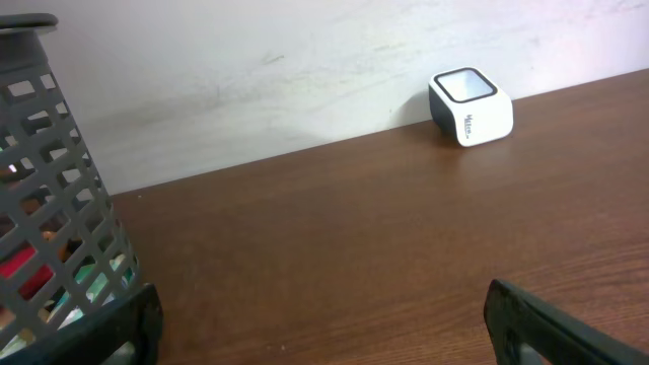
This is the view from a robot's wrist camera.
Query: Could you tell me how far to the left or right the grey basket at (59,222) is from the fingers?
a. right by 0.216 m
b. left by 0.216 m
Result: b.
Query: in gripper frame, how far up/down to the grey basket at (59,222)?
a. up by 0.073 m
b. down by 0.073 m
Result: b.
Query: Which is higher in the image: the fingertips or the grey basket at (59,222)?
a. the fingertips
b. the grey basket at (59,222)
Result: b.
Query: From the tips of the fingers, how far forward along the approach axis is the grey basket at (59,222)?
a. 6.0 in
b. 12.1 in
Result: a.
